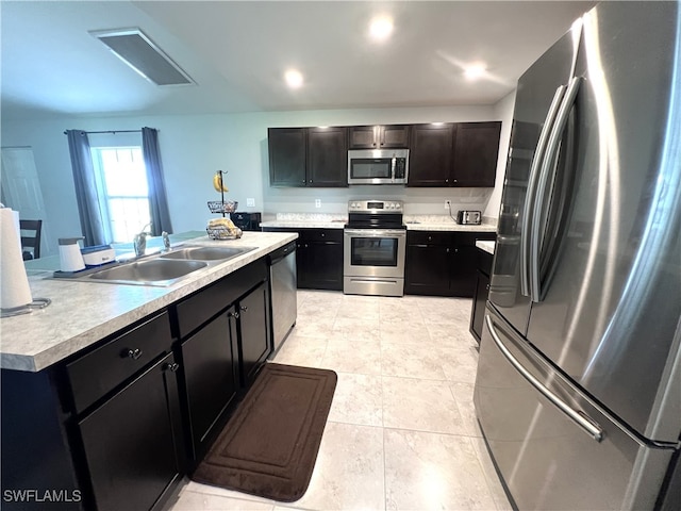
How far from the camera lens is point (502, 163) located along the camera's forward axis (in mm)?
3334

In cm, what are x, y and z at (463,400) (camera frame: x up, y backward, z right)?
(-95, -175, 81)

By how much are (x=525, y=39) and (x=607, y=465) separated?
2.73 metres

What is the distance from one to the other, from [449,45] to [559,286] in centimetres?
226

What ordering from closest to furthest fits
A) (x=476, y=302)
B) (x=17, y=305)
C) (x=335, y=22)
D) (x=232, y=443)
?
(x=17, y=305) < (x=232, y=443) < (x=335, y=22) < (x=476, y=302)

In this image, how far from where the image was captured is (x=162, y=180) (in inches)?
165

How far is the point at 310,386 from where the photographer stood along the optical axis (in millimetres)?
1853

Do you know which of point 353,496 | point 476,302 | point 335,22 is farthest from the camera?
point 476,302

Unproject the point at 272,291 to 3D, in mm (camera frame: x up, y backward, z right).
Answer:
(-276, -2064, -523)

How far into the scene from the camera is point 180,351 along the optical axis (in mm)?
1104

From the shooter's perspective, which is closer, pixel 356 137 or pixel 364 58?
pixel 364 58

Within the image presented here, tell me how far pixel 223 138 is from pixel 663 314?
4674 mm

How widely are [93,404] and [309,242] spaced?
2907mm

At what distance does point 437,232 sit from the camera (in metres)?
3.33

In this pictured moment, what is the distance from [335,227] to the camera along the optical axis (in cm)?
352

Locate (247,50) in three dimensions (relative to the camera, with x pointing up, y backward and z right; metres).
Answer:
(1.79, -2.33, -0.81)

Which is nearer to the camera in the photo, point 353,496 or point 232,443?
point 353,496

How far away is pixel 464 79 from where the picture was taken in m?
2.81

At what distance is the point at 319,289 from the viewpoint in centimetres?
376

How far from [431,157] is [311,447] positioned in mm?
3332

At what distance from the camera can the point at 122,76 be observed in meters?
3.13

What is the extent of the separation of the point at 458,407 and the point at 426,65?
9.46 feet

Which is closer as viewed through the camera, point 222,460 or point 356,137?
point 222,460
